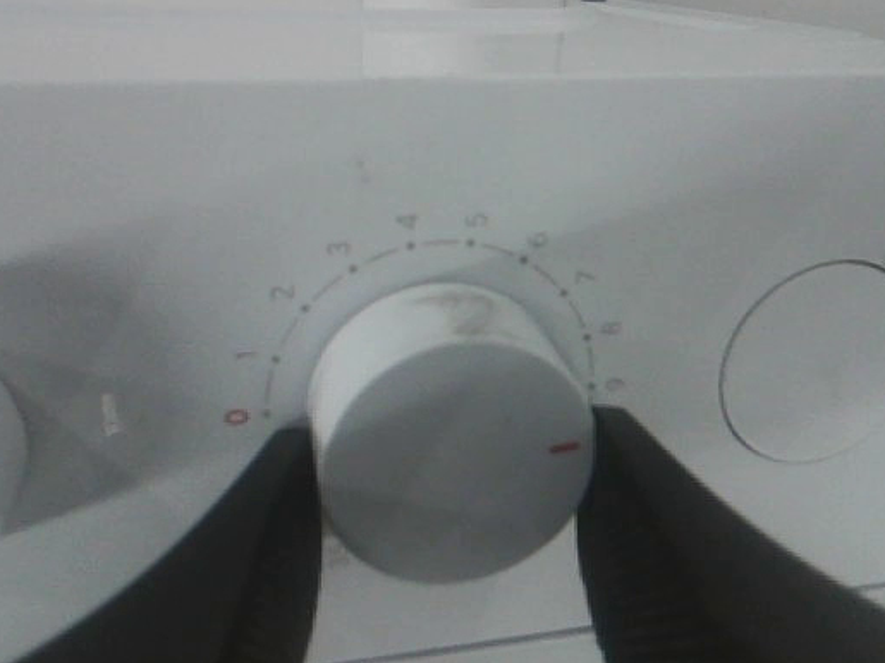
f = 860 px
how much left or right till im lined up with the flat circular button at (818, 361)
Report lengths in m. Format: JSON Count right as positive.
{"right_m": 0.056}
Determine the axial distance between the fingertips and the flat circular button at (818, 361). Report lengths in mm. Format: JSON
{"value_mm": 23}
